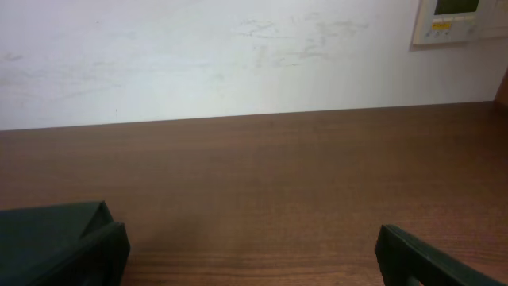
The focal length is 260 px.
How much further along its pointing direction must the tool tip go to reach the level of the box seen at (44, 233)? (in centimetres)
9.9 centimetres in the pointing direction.
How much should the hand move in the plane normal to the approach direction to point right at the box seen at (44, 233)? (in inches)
You'd move 7.3 inches left and 3.8 inches down.
